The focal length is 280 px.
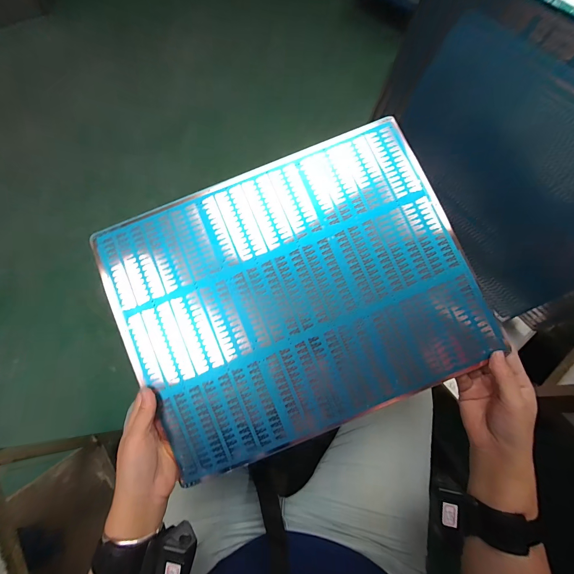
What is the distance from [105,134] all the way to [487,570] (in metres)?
2.197

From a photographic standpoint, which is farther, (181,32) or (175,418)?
(181,32)

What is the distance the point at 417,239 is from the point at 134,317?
1.205 ft

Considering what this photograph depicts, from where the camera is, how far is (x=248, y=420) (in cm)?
32.4

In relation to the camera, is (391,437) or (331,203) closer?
(331,203)

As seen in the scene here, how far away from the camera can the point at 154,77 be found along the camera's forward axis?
70.95 inches

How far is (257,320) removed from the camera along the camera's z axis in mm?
338

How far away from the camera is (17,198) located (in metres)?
1.343

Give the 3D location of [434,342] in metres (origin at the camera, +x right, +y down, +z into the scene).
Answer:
(0.177, 0.068, 0.334)

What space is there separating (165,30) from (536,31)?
7.485ft

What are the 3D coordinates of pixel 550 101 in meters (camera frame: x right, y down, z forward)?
(0.369, -0.257, 0.401)

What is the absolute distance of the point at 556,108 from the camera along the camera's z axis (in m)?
0.397

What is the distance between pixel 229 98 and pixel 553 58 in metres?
1.814

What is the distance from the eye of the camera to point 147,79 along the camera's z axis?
178.9 centimetres

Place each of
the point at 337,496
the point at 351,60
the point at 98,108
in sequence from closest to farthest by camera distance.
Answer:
the point at 337,496 < the point at 98,108 < the point at 351,60

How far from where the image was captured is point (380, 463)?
432mm

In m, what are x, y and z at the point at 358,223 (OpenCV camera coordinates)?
(0.091, -0.078, 0.353)

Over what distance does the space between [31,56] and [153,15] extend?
77.8 cm

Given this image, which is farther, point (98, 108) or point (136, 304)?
point (98, 108)

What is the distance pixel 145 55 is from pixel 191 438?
7.786ft

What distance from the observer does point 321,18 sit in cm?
206.0

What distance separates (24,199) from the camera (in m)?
1.346

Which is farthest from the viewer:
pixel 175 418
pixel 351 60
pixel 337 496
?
pixel 351 60
